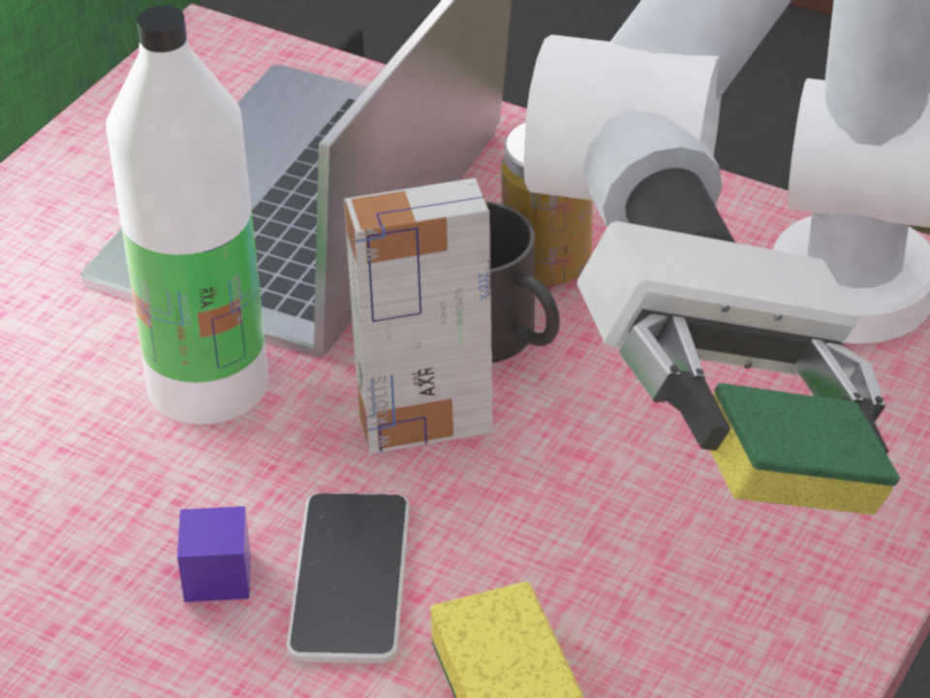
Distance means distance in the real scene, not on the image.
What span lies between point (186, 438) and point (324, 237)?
0.173 meters

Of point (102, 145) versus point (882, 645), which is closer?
point (882, 645)

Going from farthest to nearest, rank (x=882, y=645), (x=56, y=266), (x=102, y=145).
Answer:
(x=102, y=145), (x=56, y=266), (x=882, y=645)

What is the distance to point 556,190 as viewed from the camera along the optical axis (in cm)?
131.2

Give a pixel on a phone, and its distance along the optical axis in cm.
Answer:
(350, 579), 145.5 cm

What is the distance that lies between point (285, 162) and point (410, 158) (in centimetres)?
17.3

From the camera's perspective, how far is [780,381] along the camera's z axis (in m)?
1.602

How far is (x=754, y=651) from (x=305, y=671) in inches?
11.20

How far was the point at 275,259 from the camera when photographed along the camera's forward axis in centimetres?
169.6

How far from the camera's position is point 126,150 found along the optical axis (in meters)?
1.433

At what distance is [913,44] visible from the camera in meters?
1.493

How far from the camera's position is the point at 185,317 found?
4.965 ft

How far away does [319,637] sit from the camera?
141.8cm

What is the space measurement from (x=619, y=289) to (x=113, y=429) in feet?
1.771

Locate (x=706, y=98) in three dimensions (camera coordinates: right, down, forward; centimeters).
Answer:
(13.7, -14.2, 126.3)

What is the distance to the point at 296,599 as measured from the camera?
144.2 centimetres

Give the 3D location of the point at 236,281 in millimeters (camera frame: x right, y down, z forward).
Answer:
(-155, -46, 1512)

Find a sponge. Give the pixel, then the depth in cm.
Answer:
[801, 451], 109.8 cm

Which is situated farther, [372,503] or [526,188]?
[526,188]
